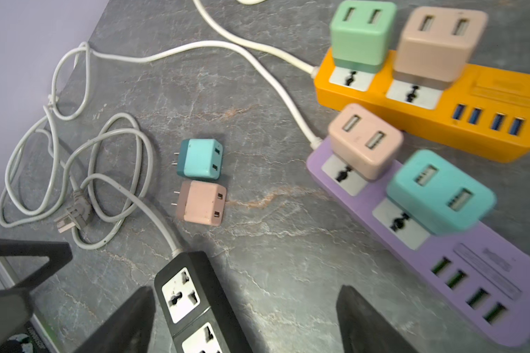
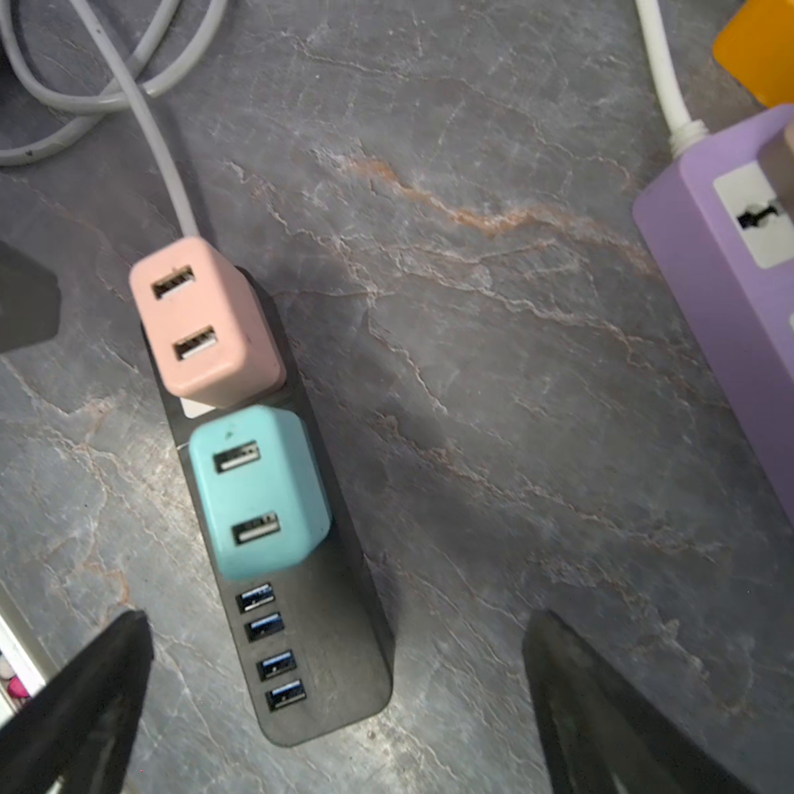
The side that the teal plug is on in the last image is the left.
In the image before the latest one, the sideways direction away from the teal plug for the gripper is left.
